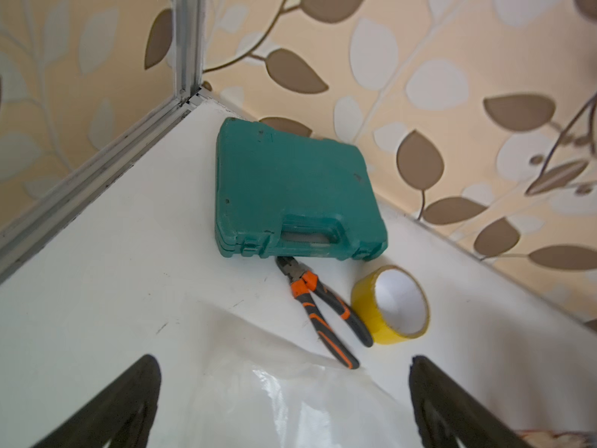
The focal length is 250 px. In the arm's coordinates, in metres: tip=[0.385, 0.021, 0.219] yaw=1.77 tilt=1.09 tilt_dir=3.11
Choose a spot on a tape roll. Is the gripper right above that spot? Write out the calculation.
Tape roll: at (390, 306)
Spot straight below the gripper: (205, 388)
Offset right in the picture ≈ 0.238 m
Offset up in the picture ≈ 0.095 m
Picture right, in the arm's axes = (cos(yaw), sin(yaw)) = (cos(1.77), sin(1.77)) = (-0.198, 0.980)
Picture up, in the arm's axes = (-sin(yaw), cos(yaw)) = (-0.980, -0.198)
Move = offset right × picture right + offset up × picture up = 0.238 × (-0.198, 0.980) + 0.095 × (-0.980, -0.198) = (-0.140, 0.214) m
Target = tip + move = (0.385, 0.021) + (-0.140, 0.214) = (0.245, 0.235) m
Distance to move = √((-0.140)² + 0.214²) = 0.256 m
Lined up (within 0.02 m)? 0.256 ≥ 0.02, so no
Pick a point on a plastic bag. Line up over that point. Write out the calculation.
Plastic bag: at (277, 399)
Spot straight below the gripper: (205, 388)
Offset right in the picture ≈ 0.073 m
Offset up in the picture ≈ -0.009 m
Picture right, in the arm's axes = (cos(yaw), sin(yaw)) = (cos(1.77), sin(1.77)) = (-0.198, 0.980)
Picture up, in the arm's axes = (-sin(yaw), cos(yaw)) = (-0.980, -0.198)
Move = offset right × picture right + offset up × picture up = 0.073 × (-0.198, 0.980) + (-0.009) × (-0.980, -0.198) = (-0.006, 0.073) m
Target = tip + move = (0.385, 0.021) + (-0.006, 0.073) = (0.379, 0.094) m
Distance to move = √((-0.006)² + 0.073²) = 0.073 m
Lined up already (within 0.02 m)? 0.073 ≥ 0.02, so no
